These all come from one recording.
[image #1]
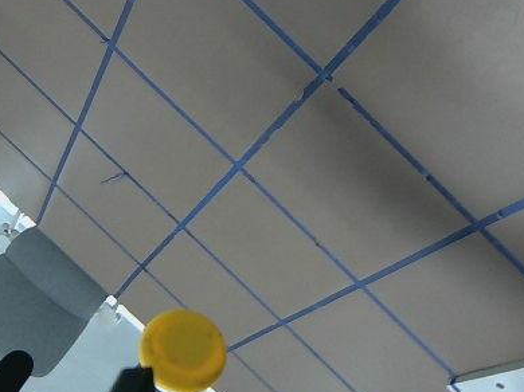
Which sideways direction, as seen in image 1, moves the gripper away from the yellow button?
Right.

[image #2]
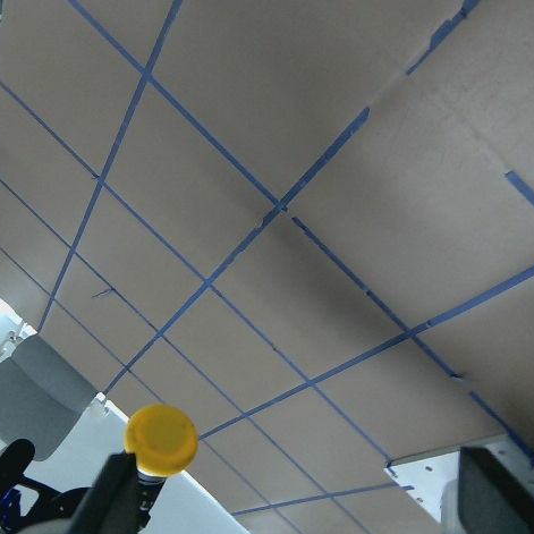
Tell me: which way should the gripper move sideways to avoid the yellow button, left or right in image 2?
Right.

